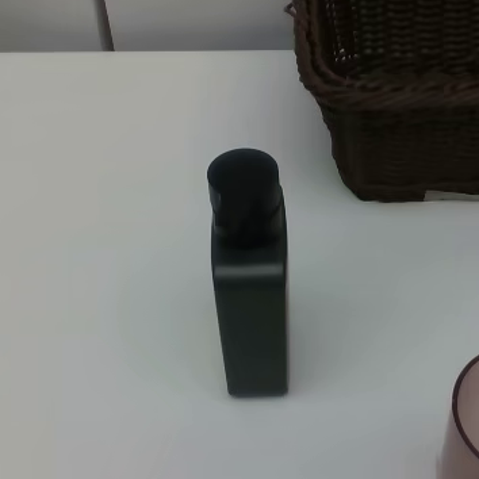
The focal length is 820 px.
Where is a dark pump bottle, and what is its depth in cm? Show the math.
Pixel: (248, 234)
Edges: (213, 274), (287, 271)
Size in pixels = sqrt((287 - 213)^2 + (274 - 271)^2) = 74 px
True size: about 3.2 cm
Distance = focal length * true size / size in pixels = 820 * 3.2 / 74 = 35.5 cm
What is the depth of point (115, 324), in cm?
47.2
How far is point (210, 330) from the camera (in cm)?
46.8
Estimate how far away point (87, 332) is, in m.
0.469
